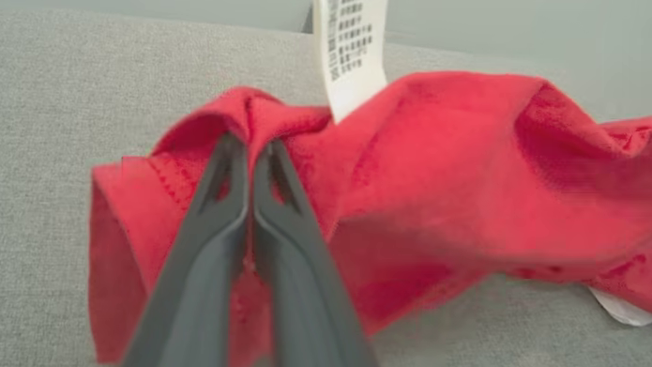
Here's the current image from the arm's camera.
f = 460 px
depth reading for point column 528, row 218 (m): 0.176
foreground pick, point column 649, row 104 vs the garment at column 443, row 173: garment at column 443, row 173
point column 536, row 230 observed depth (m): 0.179
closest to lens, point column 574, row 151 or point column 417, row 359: point column 574, row 151
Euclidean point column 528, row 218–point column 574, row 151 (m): 0.030
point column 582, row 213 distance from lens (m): 0.196
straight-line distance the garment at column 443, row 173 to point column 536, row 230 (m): 0.072
